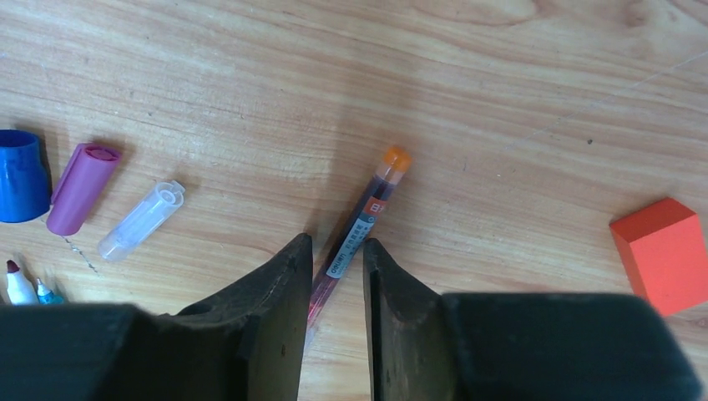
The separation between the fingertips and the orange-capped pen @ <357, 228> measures 12 mm.
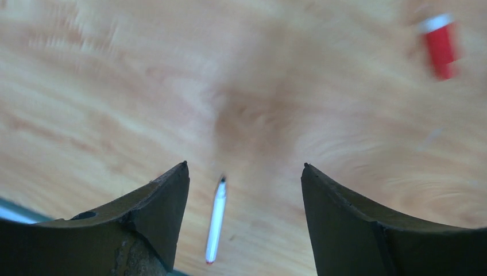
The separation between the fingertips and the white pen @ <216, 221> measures 91 mm.
